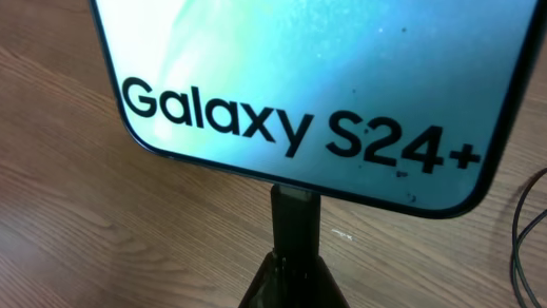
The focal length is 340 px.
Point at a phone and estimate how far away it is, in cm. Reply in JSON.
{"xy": [319, 74], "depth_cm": 5.6}
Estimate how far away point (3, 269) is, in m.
0.508
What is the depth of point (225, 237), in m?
0.453
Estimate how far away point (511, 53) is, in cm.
4.7
